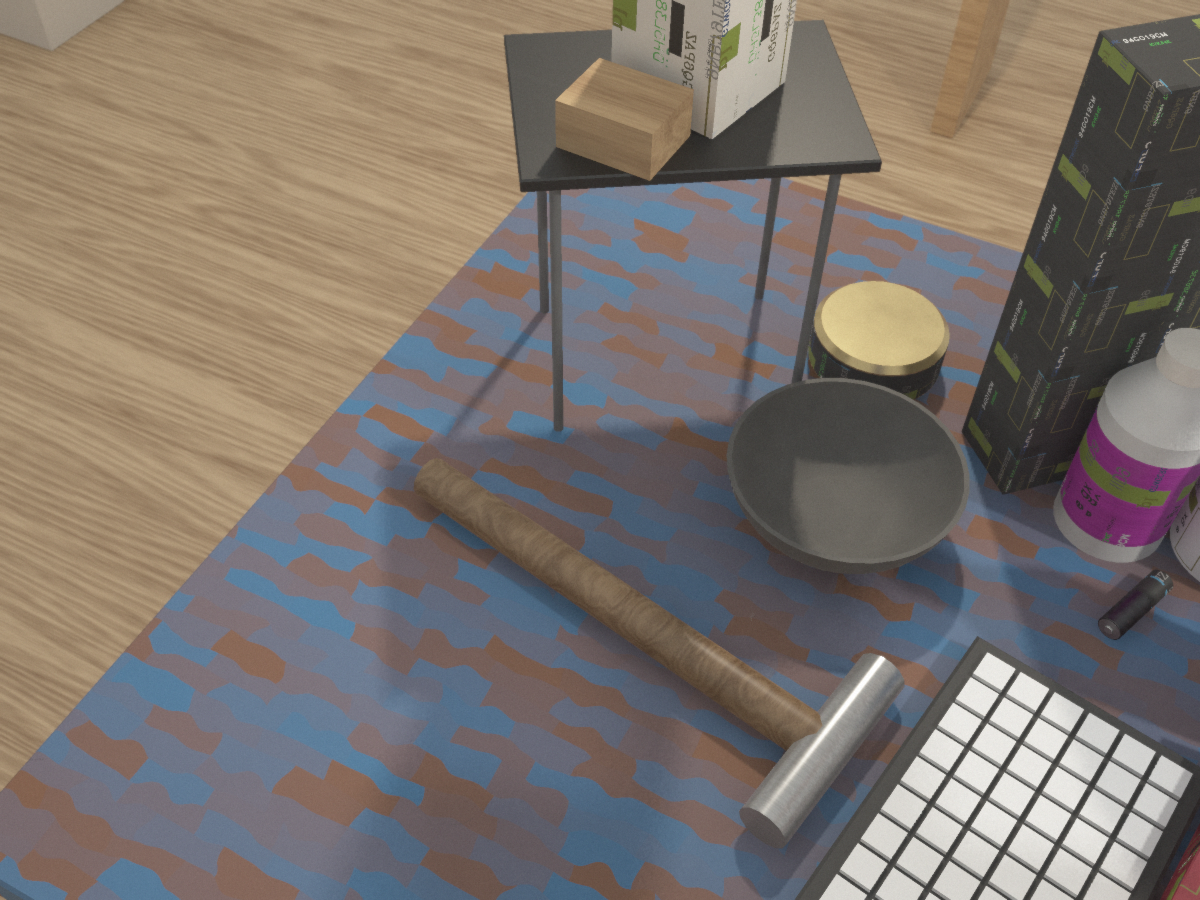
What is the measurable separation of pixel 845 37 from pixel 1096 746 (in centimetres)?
177.4

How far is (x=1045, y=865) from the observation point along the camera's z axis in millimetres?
600

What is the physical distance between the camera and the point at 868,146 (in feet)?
2.146

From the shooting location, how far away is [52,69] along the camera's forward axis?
2.088 m

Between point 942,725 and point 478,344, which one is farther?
point 478,344

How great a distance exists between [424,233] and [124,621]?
2.334 feet

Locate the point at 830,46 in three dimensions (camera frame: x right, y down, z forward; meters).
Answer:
(0.128, -0.224, 0.714)

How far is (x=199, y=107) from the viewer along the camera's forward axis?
2.026 meters

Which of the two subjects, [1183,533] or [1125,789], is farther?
[1183,533]

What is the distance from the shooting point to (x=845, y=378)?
761 mm

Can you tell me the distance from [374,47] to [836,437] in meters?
1.611

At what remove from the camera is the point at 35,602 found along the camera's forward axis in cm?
141.7

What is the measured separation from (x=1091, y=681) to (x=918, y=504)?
13.4 centimetres

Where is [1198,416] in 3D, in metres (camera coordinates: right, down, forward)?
(0.305, -0.017, 0.654)

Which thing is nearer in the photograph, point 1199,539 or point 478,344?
point 1199,539

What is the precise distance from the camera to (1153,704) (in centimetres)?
67.3

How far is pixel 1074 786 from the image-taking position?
62.4 centimetres
